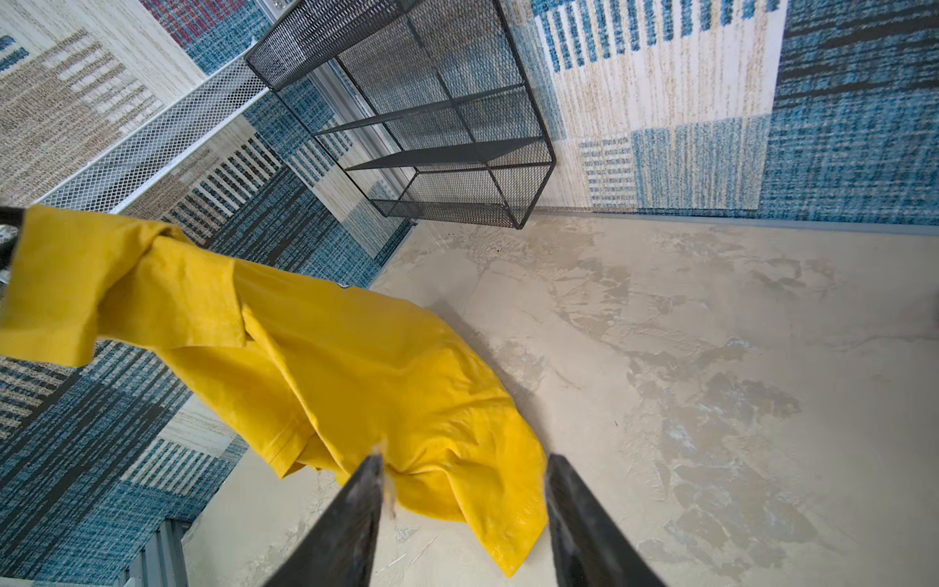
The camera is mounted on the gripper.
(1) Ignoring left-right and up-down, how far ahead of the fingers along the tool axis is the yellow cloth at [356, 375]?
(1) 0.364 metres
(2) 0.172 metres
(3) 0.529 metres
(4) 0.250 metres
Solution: (2)
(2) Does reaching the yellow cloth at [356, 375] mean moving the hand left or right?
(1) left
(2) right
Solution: (1)
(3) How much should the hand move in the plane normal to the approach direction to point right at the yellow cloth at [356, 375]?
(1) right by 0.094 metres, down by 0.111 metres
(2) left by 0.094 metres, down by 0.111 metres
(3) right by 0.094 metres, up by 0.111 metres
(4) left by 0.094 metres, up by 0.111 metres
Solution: (2)
